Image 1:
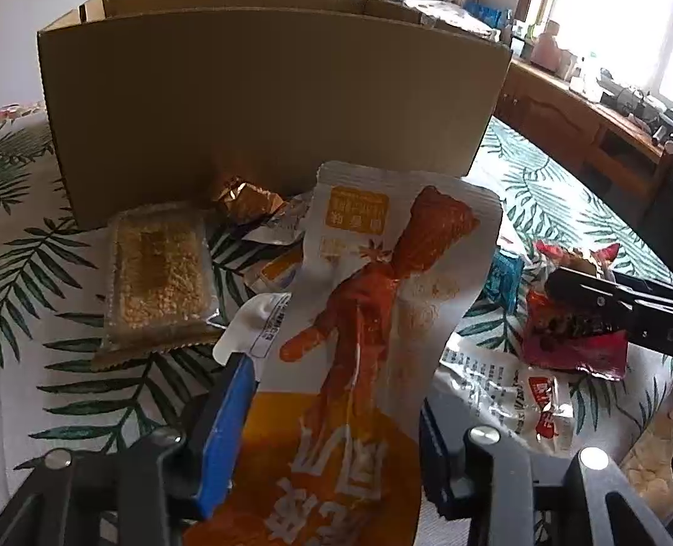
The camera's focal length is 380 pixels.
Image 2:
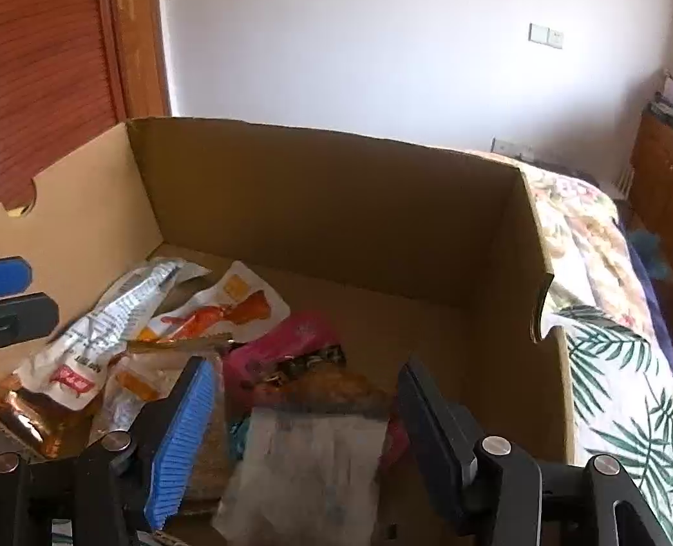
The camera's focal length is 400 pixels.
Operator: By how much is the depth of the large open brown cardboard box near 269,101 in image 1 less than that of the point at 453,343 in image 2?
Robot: 8.3 centimeters.
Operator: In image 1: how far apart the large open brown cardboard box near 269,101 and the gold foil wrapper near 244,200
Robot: 5.6 centimeters.
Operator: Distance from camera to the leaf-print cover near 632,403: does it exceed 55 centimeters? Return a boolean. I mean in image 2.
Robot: False
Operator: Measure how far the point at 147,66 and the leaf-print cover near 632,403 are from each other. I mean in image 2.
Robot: 223.1 centimeters.
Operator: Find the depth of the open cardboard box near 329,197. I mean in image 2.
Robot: 27.1 centimeters.
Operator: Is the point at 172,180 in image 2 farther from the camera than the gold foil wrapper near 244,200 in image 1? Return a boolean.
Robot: True
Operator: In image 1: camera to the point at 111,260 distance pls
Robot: 15.9 centimeters.
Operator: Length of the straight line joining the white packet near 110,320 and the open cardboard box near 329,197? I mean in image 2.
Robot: 17.5 centimeters.
